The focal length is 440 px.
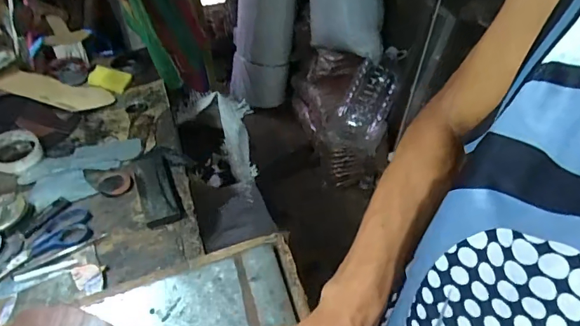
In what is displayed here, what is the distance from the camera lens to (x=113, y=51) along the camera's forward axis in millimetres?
1104

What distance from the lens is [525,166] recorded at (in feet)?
0.710

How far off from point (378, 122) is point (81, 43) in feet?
3.759

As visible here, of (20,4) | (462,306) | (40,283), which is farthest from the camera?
(20,4)

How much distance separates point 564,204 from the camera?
0.656 feet

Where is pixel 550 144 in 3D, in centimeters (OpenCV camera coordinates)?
(12.6, -0.9, 20.7)

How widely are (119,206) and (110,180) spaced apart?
0.220 ft

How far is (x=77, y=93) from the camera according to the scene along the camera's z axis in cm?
97.1

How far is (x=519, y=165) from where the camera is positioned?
22.0cm

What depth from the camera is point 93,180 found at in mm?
771

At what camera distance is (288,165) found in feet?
6.981

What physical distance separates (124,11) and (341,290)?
893 millimetres

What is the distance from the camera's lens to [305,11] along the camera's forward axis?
7.940ft

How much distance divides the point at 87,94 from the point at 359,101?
3.484ft

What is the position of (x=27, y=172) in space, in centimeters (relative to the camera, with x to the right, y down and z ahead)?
(-47.5, 1.7, 81.4)

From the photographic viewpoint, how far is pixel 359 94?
173.8cm

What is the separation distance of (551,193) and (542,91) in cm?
5.2

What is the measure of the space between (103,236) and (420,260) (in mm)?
516

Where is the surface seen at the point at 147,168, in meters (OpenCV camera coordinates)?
(-0.245, 0.009, 0.763)

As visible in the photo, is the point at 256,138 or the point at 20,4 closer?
the point at 20,4

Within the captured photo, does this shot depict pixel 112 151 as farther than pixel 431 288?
Yes

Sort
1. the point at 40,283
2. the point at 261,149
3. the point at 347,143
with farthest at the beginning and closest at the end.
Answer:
1. the point at 261,149
2. the point at 347,143
3. the point at 40,283

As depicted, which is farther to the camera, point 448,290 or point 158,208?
point 158,208
